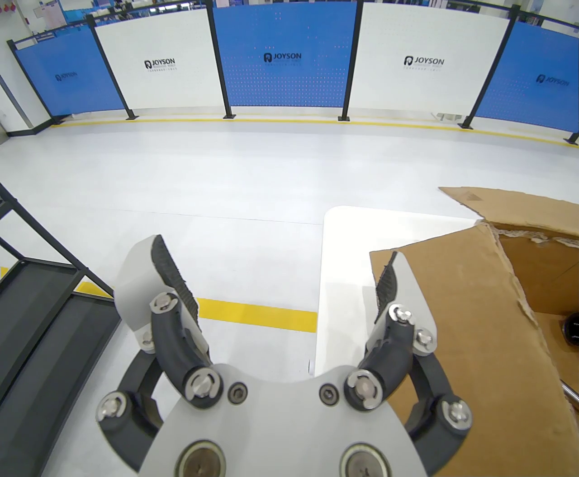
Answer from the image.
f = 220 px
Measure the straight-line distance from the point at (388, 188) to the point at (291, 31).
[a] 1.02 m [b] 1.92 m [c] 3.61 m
[b] 1.92 m
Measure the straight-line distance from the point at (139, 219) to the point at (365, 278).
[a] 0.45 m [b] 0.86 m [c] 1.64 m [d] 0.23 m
[c] 1.64 m
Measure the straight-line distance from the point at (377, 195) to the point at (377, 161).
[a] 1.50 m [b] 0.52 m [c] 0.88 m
[b] 0.52 m
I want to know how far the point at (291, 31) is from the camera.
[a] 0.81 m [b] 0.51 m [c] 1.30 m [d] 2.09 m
[d] 2.09 m
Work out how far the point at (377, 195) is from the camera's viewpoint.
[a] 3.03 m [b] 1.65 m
[b] 1.65 m
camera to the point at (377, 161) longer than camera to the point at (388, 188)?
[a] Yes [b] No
[a] Yes
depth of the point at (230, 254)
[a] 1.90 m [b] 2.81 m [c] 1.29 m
[c] 1.29 m
